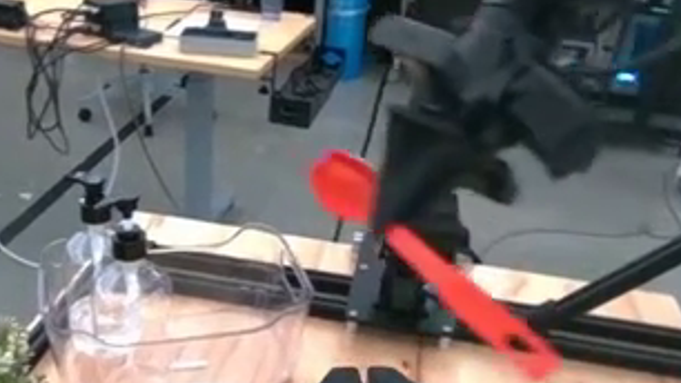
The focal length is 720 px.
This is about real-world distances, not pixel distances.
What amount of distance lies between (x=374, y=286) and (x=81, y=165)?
255.2 centimetres

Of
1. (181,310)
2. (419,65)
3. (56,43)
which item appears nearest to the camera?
(419,65)

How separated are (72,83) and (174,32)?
5.908 ft

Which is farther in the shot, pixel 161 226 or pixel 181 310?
pixel 161 226

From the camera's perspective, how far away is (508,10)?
1.473 feet

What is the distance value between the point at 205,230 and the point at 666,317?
1.973 feet

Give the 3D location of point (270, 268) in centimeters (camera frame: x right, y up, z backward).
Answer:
(-8.8, -9.7, -89.1)

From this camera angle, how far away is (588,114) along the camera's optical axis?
0.43m

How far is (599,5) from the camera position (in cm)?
41.3

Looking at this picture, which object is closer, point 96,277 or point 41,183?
point 96,277

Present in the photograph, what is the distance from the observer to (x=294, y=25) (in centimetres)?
237.5

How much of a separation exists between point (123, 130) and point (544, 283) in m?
2.86

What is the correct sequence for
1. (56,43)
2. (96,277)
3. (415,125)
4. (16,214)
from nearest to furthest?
(415,125) → (96,277) → (56,43) → (16,214)

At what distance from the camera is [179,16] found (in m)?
2.31

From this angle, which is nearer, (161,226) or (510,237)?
(161,226)

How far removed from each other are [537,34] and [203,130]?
228.5 centimetres

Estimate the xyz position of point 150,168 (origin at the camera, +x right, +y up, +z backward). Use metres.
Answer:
(-0.833, 0.097, -3.133)

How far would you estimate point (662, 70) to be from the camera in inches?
151.72

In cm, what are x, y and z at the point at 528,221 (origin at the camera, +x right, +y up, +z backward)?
(77.4, -13.2, -303.8)

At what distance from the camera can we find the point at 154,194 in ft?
9.63

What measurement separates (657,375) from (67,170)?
273.9cm

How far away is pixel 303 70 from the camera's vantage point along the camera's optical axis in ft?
7.68

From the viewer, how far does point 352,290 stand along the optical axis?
2.808ft
